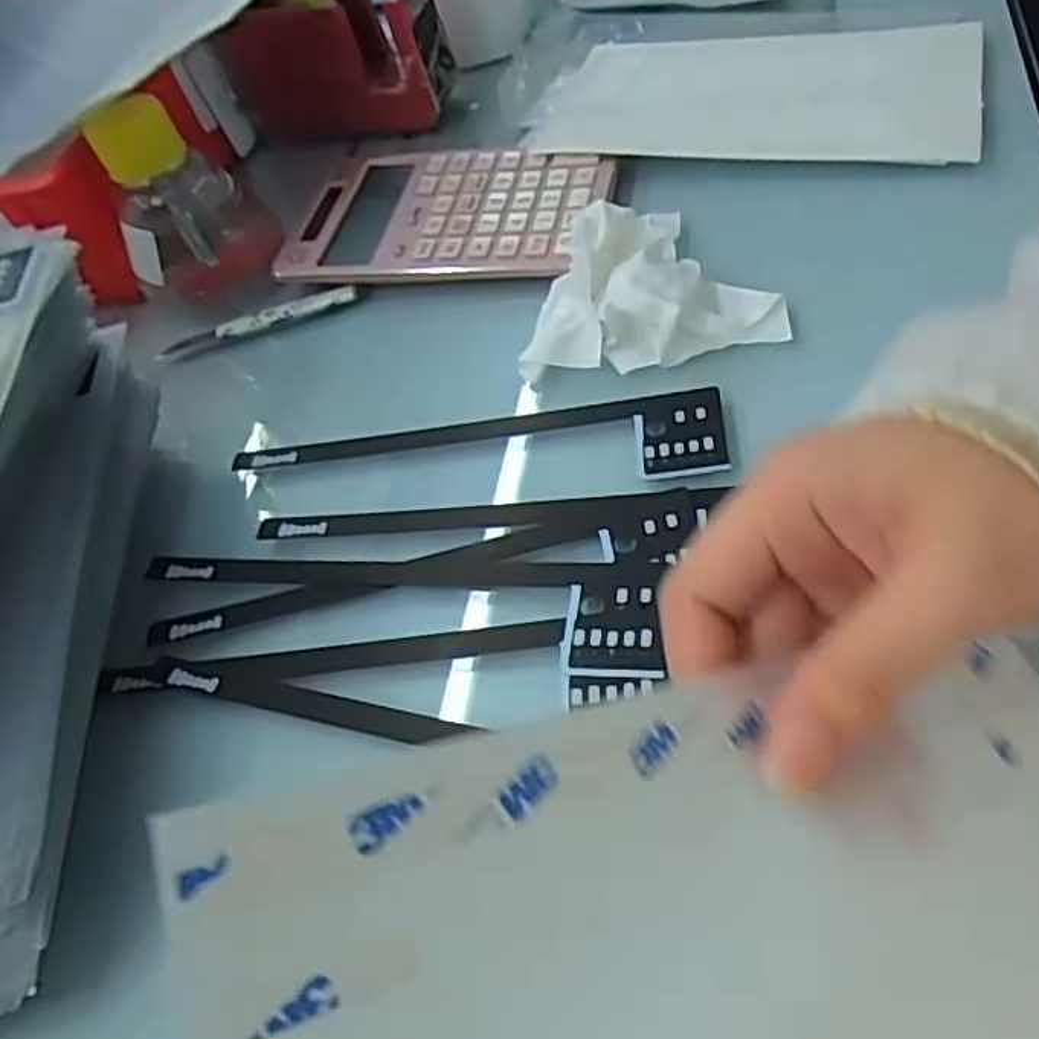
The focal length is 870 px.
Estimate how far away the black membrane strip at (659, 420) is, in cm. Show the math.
Endpoints: (233, 472), (722, 407)
Physical size: about 21.2 cm
Size in pixels = sqrt((722 - 233)^2 + (472 - 407)^2) = 493 px
Distance from the camera = focal length * physical size / size in pixels = 870 * 21.2 / 493 = 37.4 cm
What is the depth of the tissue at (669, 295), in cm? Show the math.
Endpoints: (519, 357), (791, 331)
Physical size: about 12.5 cm
Size in pixels = sqrt((791 - 519)^2 + (357 - 331)^2) = 273 px
Distance from the camera = focal length * physical size / size in pixels = 870 * 12.5 / 273 = 39.8 cm
